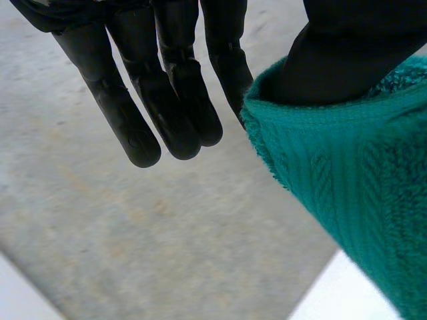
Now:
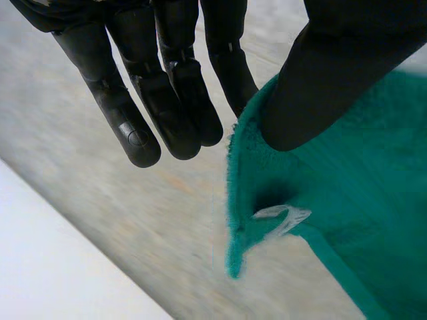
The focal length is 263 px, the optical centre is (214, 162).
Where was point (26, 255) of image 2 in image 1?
out of view
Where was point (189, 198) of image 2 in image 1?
[88, 201]
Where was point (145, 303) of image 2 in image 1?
[24, 289]
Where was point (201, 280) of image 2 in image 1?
[85, 273]
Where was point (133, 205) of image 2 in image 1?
[31, 198]
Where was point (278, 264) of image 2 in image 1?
[152, 265]
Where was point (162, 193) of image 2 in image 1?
[64, 192]
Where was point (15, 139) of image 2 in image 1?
out of view
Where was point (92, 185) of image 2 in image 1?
out of view
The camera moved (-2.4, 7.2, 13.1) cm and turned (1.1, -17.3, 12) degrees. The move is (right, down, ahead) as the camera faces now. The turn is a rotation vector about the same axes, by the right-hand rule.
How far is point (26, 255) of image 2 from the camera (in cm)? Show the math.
Same point in image 1: out of view, so can't triangulate
Estimated depth ≈ 56.2 cm
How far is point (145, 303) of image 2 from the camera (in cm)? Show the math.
Same point in image 1: (24, 289)
Lens distortion: small
With the camera's turn undone = (24, 289) rotated by (-1.1, 17.3, -12) degrees = (150, 302)
Shift in x = 150 − 145 = 5 px, too small to triangulate
Estimated depth ≈ 53.1 cm
